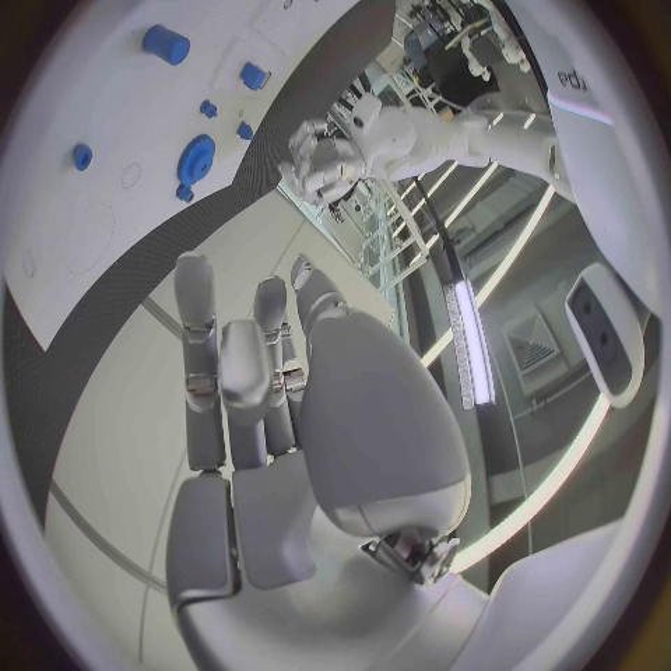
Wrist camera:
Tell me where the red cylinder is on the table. The cylinder on the table is blue, not red, and it's near the top left of the photo.
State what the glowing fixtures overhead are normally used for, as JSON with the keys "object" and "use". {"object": "ceiling lights", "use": "lighting the room"}
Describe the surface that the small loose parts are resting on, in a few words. A white tabletop with dark edges
Need depth of the point at 176,210 from the camera. [centimetres] 20.7 cm
How much distance separates the camera from the long ceiling light strip located at 466,343 (centimetres)? 53.3 cm
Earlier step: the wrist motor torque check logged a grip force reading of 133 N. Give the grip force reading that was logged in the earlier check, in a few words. 133 N
